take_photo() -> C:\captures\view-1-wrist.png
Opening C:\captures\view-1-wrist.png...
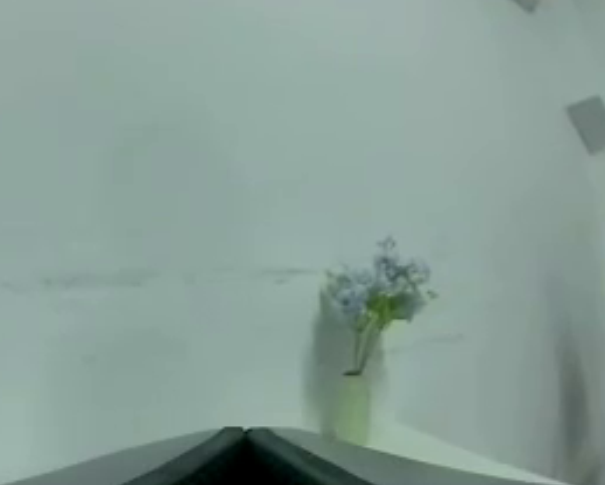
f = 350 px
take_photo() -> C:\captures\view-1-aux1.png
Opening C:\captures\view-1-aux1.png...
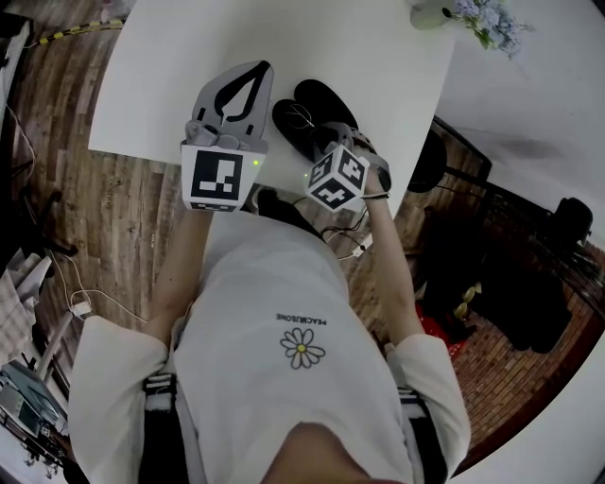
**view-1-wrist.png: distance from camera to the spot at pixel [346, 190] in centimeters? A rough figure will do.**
65 centimeters

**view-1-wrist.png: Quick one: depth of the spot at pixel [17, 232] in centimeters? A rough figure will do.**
38 centimeters

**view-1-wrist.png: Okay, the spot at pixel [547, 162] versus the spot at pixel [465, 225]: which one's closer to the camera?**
the spot at pixel [465, 225]

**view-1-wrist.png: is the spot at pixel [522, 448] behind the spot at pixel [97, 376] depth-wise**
yes

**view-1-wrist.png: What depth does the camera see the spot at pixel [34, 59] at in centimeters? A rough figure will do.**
42 centimeters

